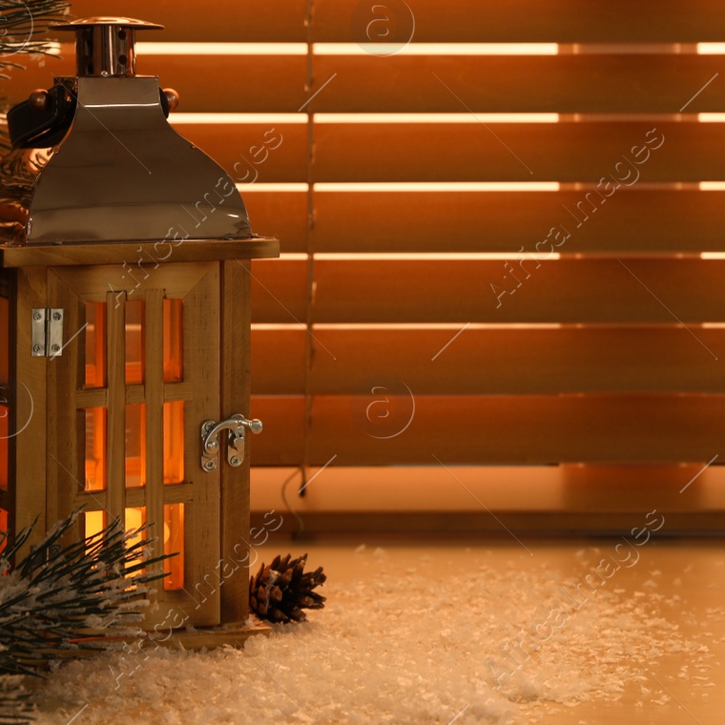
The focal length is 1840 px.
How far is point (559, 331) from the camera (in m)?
1.192
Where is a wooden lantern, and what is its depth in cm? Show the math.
Pixel: (115, 330)
Endpoints: (70, 23), (166, 637)
Size in pixels = sqrt((166 - 70)^2 + (637 - 23)^2) = 621 px
Actual size: about 30.6 cm
Distance from the camera = focal length * actual size / size in pixels = 1840 * 30.6 / 621 = 90.7 cm
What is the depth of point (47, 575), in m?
0.792
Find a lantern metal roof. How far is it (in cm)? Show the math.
Pixel: (105, 160)
Endpoints: (13, 145), (234, 182)
Size in pixels = sqrt((234 - 13)^2 + (182 - 145)^2) = 224 px
Actual size: about 10.9 cm
Distance from the camera = focal length * actual size / size in pixels = 1840 * 10.9 / 224 = 89.5 cm
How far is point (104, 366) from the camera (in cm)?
90.5
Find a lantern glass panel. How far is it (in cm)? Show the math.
Pixel: (3, 340)
Endpoints: (3, 297), (5, 383)
Size in pixels = sqrt((5 - 3)^2 + (383 - 297)^2) = 86 px
Actual size: about 4.3 cm
Distance from the camera = focal length * actual size / size in pixels = 1840 * 4.3 / 86 = 92.0 cm
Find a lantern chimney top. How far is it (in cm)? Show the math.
Pixel: (105, 45)
Endpoints: (76, 48), (165, 27)
Size in pixels = sqrt((165 - 76)^2 + (48 - 27)^2) = 91 px
Actual size: about 4.5 cm
Distance from the camera = focal length * actual size / size in pixels = 1840 * 4.5 / 91 = 91.0 cm
